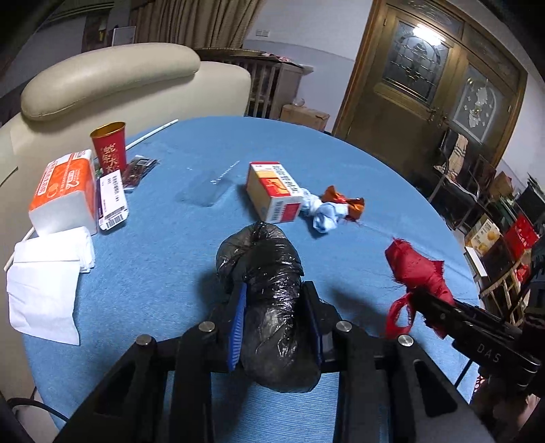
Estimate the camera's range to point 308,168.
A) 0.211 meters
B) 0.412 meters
B
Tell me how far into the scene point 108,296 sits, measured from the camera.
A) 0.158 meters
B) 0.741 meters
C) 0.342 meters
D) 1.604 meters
A
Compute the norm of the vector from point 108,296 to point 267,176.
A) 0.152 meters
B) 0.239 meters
B
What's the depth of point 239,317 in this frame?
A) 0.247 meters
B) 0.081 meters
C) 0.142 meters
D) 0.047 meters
B
